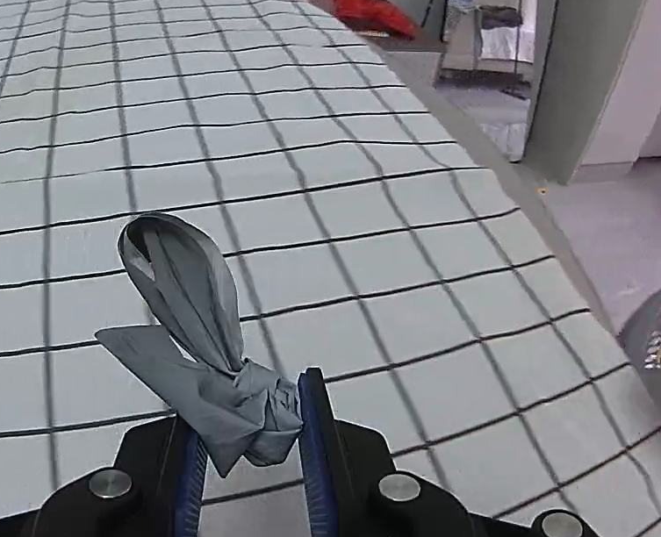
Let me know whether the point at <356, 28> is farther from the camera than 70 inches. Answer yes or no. No.
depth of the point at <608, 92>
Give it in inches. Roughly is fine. 58 inches.
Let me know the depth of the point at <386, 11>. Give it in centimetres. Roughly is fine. 136 centimetres.
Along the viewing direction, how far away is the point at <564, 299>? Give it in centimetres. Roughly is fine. 27 centimetres.
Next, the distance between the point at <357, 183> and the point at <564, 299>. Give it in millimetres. 135 millimetres.
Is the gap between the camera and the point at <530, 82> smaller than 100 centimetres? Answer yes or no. No.
